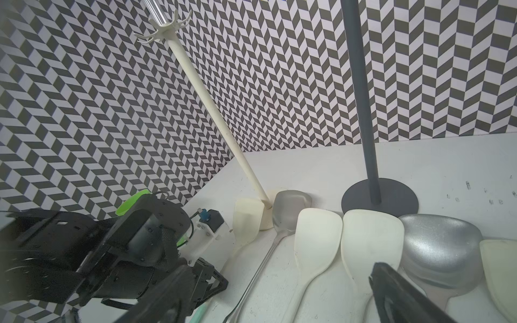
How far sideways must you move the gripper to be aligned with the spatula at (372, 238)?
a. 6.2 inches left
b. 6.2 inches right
b.
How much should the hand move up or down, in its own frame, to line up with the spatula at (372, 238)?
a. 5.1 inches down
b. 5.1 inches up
a.
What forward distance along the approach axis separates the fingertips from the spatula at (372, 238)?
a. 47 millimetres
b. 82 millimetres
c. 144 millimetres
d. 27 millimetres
c.
